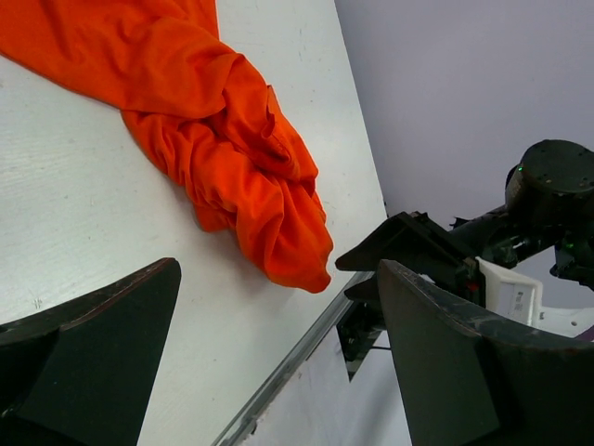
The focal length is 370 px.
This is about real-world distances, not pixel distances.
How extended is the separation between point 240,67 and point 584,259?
37.0 centimetres

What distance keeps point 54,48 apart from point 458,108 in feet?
2.241

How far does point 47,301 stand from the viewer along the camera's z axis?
0.254 meters

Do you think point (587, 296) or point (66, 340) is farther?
point (587, 296)

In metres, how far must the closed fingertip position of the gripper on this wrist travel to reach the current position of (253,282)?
0.286

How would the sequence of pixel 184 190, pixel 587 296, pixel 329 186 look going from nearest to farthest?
pixel 184 190 < pixel 329 186 < pixel 587 296

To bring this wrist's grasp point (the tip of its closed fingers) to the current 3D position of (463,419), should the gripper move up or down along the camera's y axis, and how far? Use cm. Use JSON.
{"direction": "down", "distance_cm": 2.4}

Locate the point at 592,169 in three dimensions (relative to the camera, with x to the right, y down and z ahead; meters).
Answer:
(0.236, -0.044, 0.281)

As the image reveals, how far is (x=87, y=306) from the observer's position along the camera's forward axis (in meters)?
0.094

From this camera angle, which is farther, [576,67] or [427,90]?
[427,90]

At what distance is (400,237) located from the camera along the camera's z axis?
1.140ft

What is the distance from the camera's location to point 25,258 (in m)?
0.246

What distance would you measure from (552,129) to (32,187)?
0.784 meters

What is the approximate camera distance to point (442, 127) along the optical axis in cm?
74.2

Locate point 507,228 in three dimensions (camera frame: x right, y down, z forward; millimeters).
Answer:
(200, 2, 332)

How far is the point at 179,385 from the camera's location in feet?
1.097

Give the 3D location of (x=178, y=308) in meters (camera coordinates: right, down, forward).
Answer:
(-0.105, 0.078, 0.342)

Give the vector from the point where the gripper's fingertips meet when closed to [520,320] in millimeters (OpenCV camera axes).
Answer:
(172, 51, 111)

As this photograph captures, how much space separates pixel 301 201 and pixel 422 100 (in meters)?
0.469

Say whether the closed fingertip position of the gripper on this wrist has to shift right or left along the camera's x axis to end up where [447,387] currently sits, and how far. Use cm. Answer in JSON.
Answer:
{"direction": "right", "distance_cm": 4.2}

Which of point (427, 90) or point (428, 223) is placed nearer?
point (428, 223)

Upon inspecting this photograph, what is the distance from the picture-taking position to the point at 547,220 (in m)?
0.307

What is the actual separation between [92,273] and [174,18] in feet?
0.781

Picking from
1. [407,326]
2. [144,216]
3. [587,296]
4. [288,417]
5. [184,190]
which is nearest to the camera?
[407,326]

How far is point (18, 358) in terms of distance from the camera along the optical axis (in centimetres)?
6.4

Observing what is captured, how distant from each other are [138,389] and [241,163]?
10.26 inches

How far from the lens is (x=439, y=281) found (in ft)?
1.019
